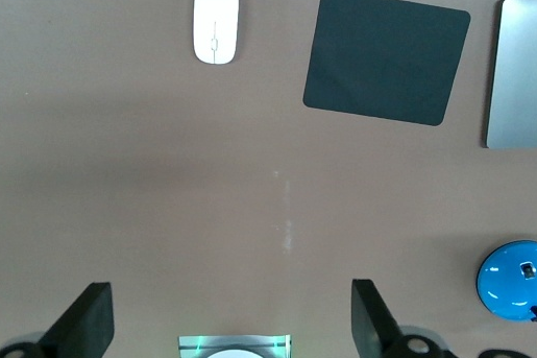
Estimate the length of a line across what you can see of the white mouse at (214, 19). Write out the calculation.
True size ≈ 5.6 cm
Edge pixels: (194, 19), (237, 21)
Apparent size = √((237 - 194)² + (21 - 19)²) = 43 px
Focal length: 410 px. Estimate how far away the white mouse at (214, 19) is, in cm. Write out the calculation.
Distance from the camera = focal length × true size / apparent size = 410 × 5.6 / 43 = 53.4 cm
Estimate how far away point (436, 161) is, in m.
0.606
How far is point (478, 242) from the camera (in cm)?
64.6
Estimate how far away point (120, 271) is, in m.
0.660
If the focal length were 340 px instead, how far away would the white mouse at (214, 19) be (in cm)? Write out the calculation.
Distance from the camera = focal length × true size / apparent size = 340 × 5.6 / 43 = 44.3 cm
